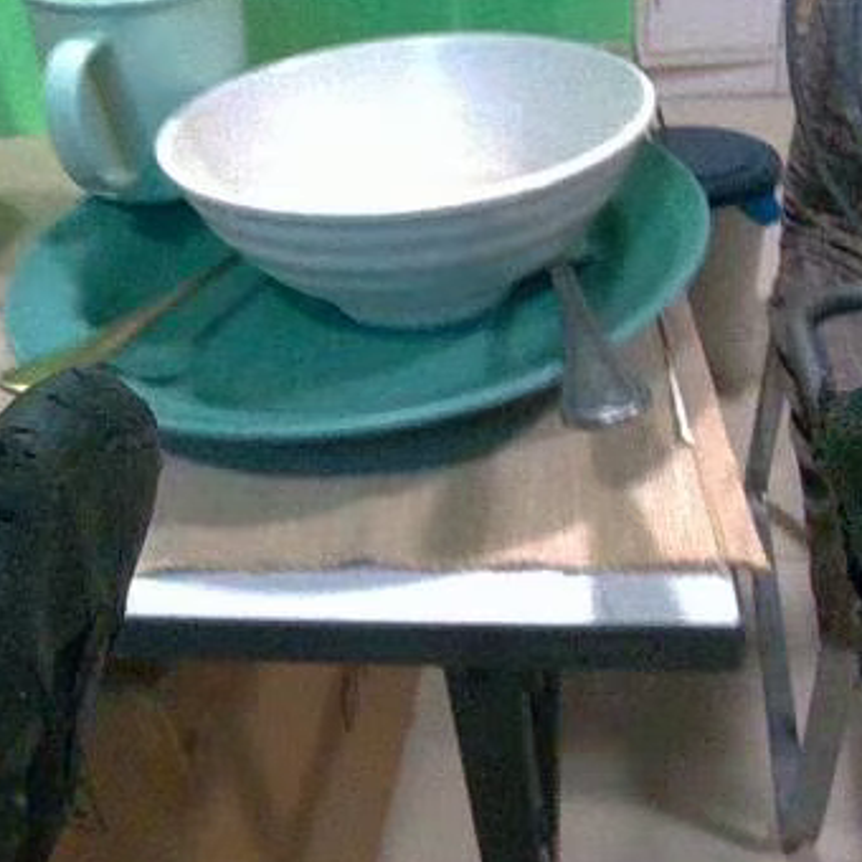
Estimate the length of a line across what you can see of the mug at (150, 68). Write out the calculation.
Physical span ≈ 6.6 cm
Opposite edges: (44, 68), (242, 68)
Span in pixels = 242 − 44 = 198 px
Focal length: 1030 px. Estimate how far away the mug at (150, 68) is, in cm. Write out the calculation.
Depth = focal length × physical span ÷ span in pixels = 1030 × 6.6 ÷ 198 = 34.3 cm
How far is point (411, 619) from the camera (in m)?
0.231
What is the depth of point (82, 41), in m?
0.326
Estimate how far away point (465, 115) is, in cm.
36.5
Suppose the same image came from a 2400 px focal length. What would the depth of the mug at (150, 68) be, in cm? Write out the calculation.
Depth = focal length × physical span ÷ span in pixels = 2400 × 6.6 ÷ 198 = 80.0 cm
